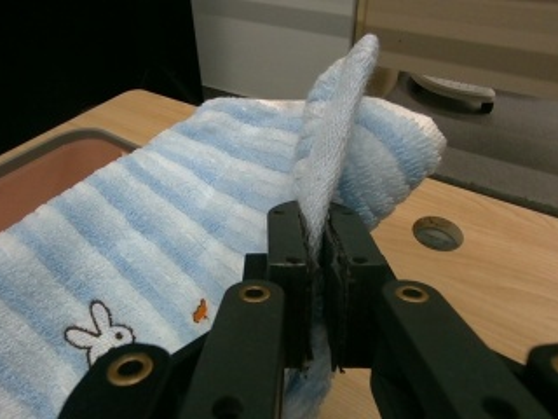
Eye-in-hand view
[request] depth check: point <217, 18> beyond point <197, 304>? Yes or no?
[reply] yes
[request] What is the Euclidean distance between point <522, 117> and point <511, 243>?
[reply] 1.58 m
[request] Determine whether point <292, 84> or point <511, 243> is closer to the camera.
[reply] point <511, 243>
[request] I want to know how far point <522, 117> is from the camera.
[reply] 1.65 m
